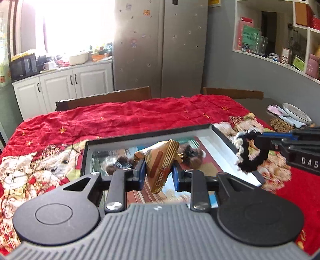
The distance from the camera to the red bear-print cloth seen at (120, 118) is 44.5 centimetres.
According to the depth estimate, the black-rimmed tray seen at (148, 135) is 34.2 centimetres from the camera.
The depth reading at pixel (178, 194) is 24.2 centimetres.
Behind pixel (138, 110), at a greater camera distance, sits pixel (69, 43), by 101.1 centimetres.
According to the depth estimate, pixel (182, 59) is 133.0 centimetres from the camera.
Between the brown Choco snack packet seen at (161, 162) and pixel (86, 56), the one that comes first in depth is the brown Choco snack packet seen at (161, 162).
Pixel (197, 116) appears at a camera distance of 48.3 centimetres.
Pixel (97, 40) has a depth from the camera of 160.1 centimetres.
